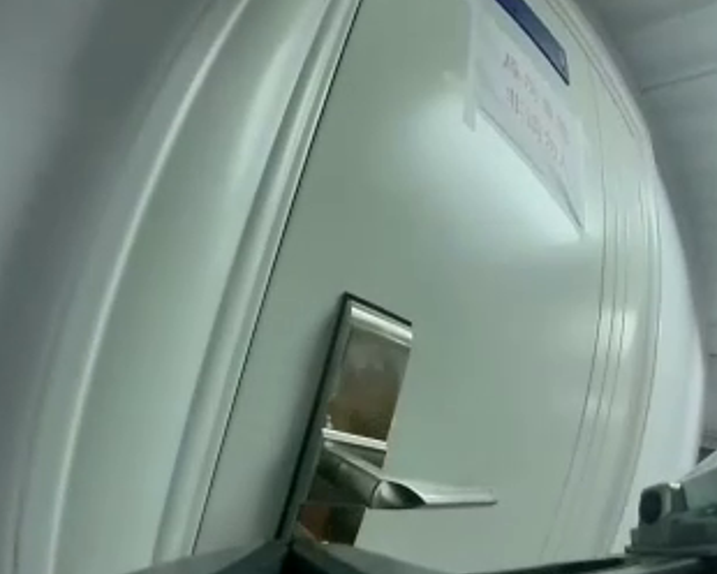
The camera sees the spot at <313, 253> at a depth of 0.252 m.
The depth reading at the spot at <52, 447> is 0.113 m.
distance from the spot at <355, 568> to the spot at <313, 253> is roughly 0.208 m
